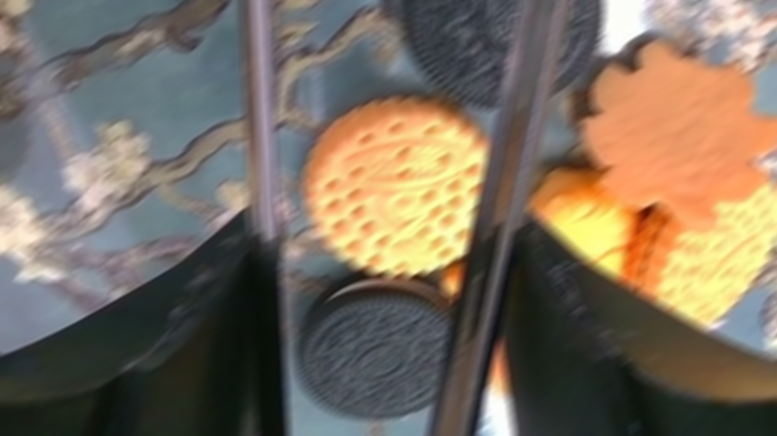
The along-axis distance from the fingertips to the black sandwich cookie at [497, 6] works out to 5 centimeters.
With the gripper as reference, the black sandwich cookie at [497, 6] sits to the right.
